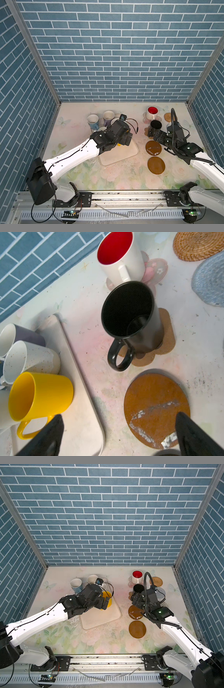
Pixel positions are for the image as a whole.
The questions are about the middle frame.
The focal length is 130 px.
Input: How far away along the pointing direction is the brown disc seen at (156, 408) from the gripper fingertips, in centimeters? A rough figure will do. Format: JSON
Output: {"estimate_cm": 9}
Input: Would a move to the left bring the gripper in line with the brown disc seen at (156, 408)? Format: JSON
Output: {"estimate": false}
